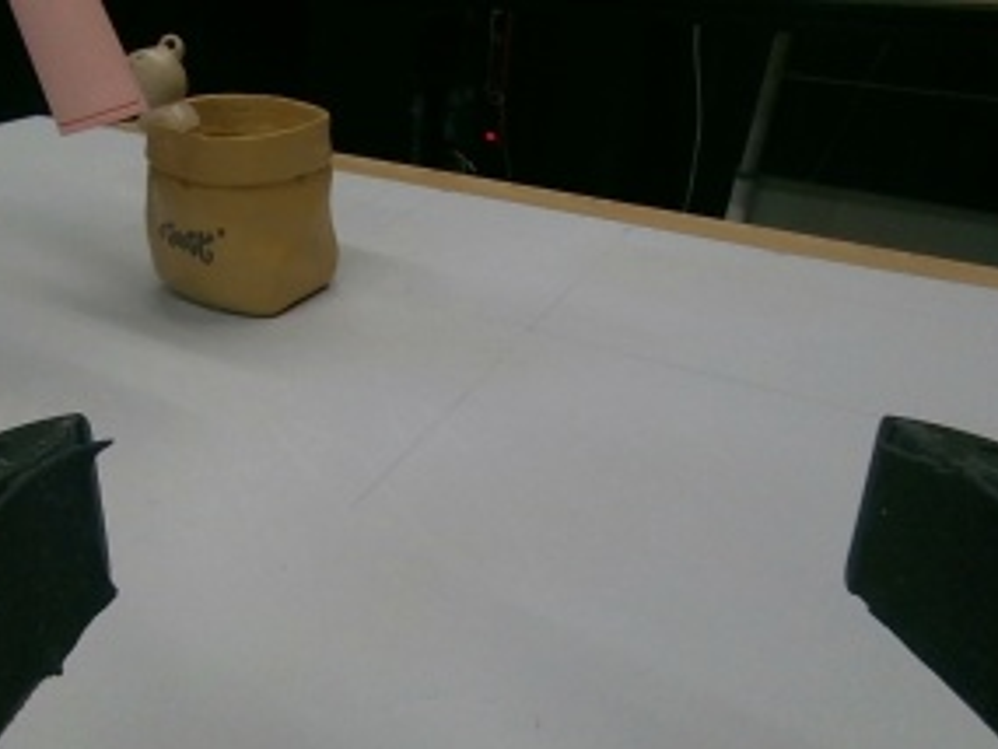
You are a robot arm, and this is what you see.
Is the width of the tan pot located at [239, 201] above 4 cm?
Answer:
Yes
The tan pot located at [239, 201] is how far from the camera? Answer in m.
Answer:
0.299 m
